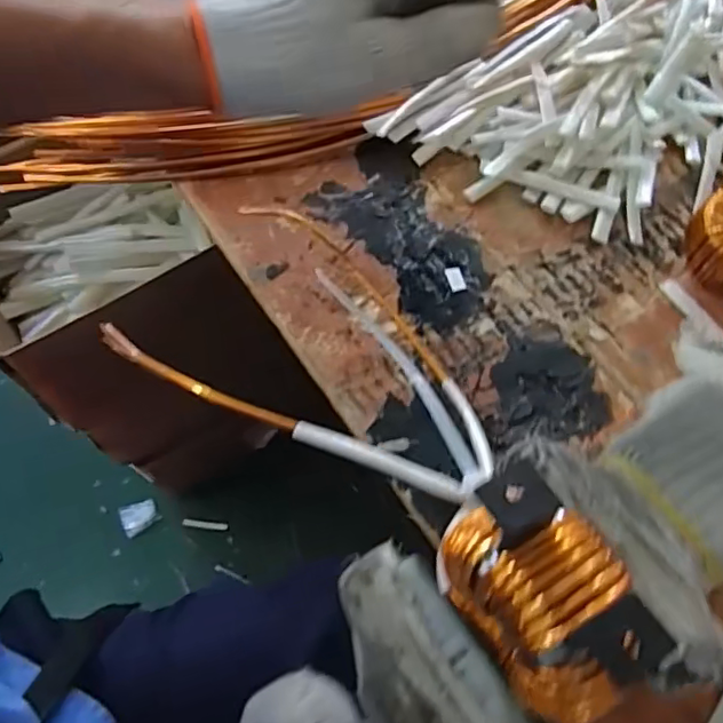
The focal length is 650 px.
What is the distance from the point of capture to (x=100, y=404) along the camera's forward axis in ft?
2.636

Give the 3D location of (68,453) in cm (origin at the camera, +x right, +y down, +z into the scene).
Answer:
(-55.5, 17.7, 126.8)

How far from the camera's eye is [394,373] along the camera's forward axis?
0.417 metres

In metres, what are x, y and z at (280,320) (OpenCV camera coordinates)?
(-0.053, -0.027, 0.443)

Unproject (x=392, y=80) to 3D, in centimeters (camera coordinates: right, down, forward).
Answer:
(1.6, -13.6, 32.0)

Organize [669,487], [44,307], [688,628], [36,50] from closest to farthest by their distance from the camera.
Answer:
[688,628], [669,487], [36,50], [44,307]

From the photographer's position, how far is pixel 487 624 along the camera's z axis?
8.59 inches

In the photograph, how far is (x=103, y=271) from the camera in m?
0.879

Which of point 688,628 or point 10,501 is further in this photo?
point 10,501

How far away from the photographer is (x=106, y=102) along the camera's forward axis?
336mm

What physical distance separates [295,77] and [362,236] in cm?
16.7

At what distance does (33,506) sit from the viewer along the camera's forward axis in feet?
4.059

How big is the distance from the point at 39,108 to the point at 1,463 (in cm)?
112.4

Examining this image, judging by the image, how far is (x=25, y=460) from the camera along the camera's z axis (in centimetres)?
127.7

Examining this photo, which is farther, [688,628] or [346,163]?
[346,163]

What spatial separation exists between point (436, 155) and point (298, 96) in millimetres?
199

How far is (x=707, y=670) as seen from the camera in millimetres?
211

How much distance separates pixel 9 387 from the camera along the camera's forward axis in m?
1.314

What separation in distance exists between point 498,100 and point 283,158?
168mm

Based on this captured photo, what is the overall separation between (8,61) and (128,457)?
2.491ft

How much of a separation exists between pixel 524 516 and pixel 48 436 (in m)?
1.282

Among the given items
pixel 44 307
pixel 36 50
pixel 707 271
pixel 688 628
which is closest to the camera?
pixel 688 628

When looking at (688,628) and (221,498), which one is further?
(221,498)
